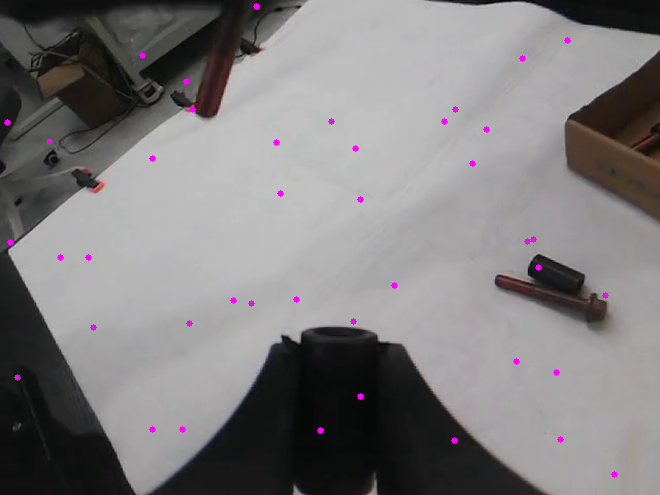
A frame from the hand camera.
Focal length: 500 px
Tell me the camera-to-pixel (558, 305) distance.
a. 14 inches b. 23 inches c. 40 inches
a.
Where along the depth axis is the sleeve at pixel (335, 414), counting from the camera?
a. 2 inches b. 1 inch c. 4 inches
c.
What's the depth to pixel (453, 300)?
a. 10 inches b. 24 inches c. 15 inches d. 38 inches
c.
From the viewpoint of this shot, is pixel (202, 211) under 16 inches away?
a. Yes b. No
b.
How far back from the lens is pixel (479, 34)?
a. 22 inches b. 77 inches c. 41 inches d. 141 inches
a.
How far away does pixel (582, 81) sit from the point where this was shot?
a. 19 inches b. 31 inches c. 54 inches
a.
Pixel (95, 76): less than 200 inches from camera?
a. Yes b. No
a.
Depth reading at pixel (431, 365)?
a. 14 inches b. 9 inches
a.
